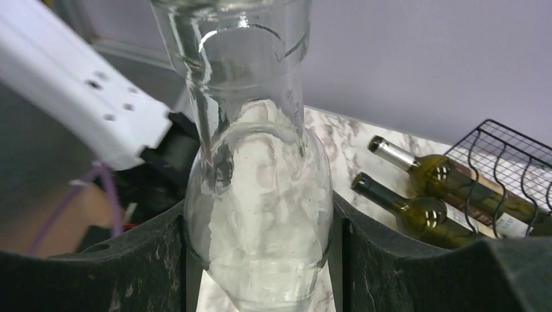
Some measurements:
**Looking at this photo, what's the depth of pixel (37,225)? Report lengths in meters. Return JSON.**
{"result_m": 0.328}

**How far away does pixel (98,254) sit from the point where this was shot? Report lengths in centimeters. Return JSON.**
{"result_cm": 6.6}

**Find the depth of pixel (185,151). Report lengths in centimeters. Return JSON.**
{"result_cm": 27.2}

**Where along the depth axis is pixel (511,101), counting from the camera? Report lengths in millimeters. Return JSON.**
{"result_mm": 517}

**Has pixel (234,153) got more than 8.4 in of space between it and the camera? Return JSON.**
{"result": false}

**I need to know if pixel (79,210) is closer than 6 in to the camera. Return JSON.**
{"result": false}

